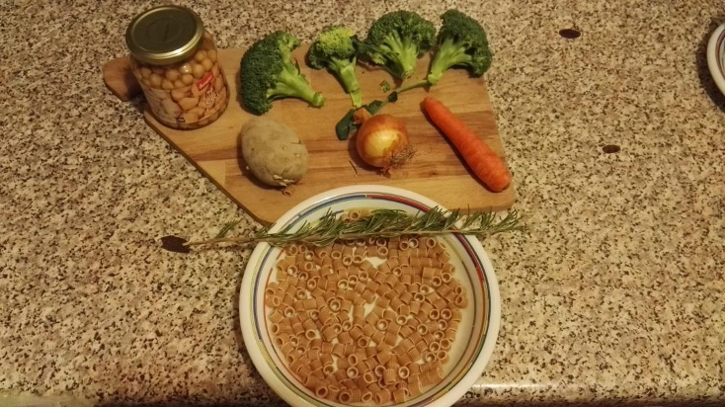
Please report the distance between the lens and the broccoli floret @ <274, 74>. Reply in plain English.
The depth is 73.3cm.
Please report the distance between the lens and the metal jar lid. Reply in plain English.
The depth is 66.1cm.
Please report the distance between the lens and the pile of dry pasta. Reply in plain English.
The depth is 64.1cm.
Please report the distance between the lens and the orange carrot. Reply in plain English.
The depth is 70.8cm.
Please report the distance between the lens and the rosemary sprig. Reply in plain English.
The depth is 64.7cm.
